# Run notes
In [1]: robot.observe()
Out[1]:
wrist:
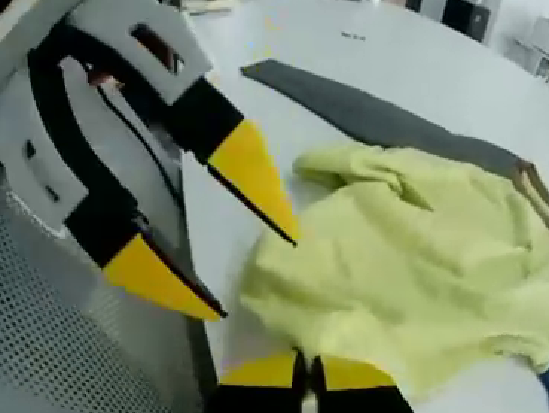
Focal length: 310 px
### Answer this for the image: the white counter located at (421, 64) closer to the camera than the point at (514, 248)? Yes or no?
No.

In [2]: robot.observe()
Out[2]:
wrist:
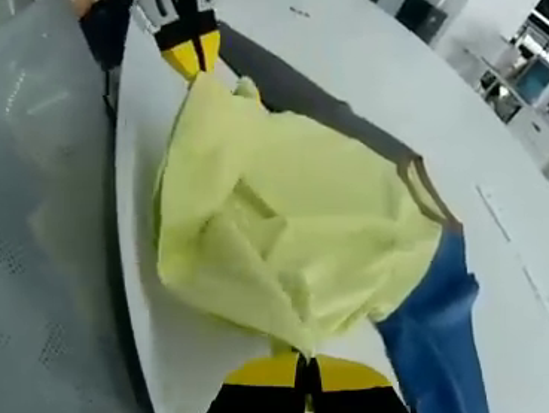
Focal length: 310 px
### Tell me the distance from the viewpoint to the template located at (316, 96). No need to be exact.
19 inches.

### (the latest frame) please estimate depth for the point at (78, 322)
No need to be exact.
8 inches.

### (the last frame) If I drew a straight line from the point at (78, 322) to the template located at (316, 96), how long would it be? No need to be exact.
18 inches.

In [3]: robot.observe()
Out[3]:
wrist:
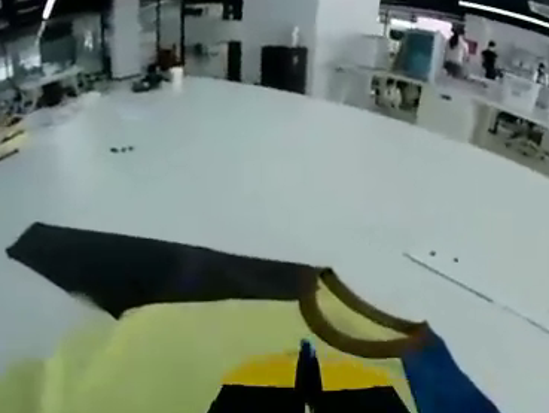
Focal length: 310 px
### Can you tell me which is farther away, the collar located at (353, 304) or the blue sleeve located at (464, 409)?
The collar.

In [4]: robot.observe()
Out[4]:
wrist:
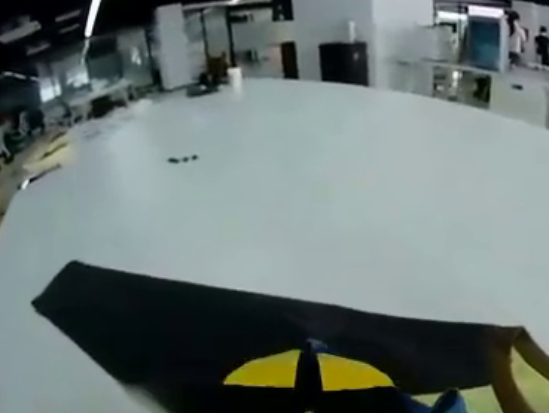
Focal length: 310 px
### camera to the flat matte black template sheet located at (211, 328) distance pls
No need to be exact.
9 inches.

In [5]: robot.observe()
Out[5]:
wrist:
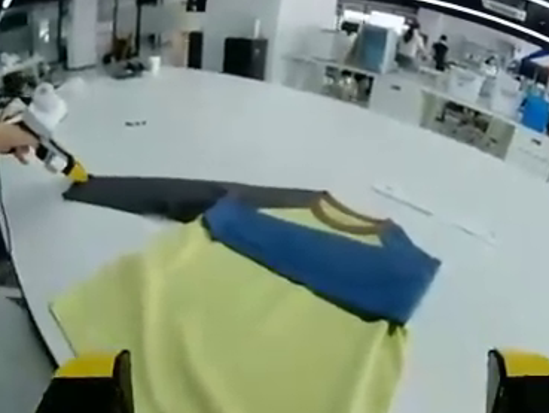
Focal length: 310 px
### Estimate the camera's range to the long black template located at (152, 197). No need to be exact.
20 inches.

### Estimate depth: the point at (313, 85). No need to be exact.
134 inches.

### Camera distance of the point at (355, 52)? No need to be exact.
94 inches.

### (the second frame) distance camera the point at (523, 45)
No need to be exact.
191 inches.

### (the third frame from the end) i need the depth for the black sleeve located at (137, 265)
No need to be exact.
14 inches.

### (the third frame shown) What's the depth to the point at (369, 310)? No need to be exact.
12 inches.

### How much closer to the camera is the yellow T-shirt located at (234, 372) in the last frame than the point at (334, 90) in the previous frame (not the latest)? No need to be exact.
30 inches.

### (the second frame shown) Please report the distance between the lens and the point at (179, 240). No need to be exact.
9 inches.

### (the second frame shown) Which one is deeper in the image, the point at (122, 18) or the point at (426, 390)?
The point at (122, 18).

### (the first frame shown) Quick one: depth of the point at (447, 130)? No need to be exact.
16 inches.

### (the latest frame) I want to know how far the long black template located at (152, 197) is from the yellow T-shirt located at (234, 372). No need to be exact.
13 inches.

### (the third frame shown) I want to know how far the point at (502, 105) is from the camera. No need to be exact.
64 inches.

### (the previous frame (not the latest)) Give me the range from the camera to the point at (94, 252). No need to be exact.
14 inches.

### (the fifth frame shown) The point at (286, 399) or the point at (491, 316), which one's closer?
The point at (286, 399).

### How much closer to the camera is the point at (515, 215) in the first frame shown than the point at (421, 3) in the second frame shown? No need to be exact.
72 inches.

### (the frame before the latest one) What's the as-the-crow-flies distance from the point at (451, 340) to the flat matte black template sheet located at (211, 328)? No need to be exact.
7 inches.

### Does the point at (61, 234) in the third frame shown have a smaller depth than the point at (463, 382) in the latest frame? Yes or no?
No.

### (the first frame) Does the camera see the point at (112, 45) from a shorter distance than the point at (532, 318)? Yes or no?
Yes.

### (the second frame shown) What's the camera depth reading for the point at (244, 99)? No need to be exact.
11 inches.

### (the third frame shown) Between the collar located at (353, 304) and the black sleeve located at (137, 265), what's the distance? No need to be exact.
10 inches.

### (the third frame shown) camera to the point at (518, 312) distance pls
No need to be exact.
11 inches.

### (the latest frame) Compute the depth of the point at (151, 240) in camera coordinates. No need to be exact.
16 inches.

